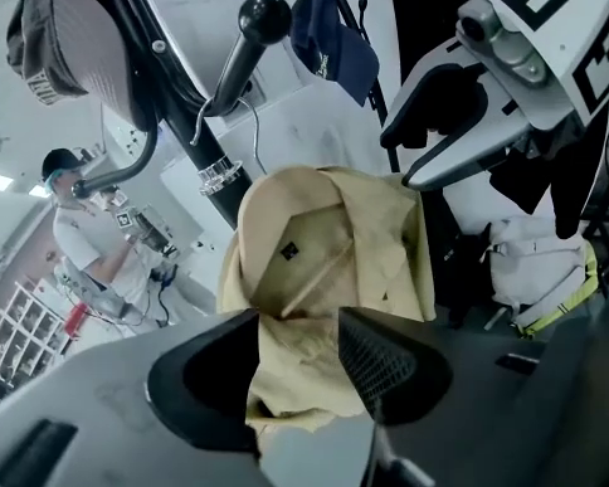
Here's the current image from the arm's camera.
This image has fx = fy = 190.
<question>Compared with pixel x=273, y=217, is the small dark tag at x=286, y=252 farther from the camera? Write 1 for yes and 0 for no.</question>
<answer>1</answer>
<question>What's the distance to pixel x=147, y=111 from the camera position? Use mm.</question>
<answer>105 mm.</answer>
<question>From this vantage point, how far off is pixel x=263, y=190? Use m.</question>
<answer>0.145 m.</answer>
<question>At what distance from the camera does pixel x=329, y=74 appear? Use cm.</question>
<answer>28.2 cm.</answer>
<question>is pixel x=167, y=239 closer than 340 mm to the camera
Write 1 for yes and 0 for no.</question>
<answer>0</answer>
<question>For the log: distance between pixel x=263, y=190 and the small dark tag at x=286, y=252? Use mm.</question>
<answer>77 mm.</answer>
